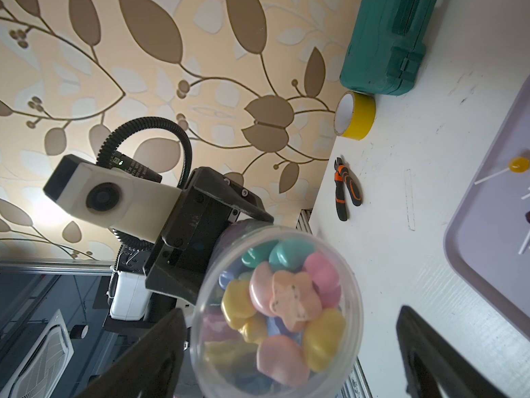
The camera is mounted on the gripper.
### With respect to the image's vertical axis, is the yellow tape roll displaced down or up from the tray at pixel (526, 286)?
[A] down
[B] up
B

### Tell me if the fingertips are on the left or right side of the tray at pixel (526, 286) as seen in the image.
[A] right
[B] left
B

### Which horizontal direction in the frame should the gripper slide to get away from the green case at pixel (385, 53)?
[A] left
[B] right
A

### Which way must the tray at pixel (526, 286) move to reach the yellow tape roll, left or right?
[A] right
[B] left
B

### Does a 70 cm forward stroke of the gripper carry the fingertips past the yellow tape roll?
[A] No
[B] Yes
B

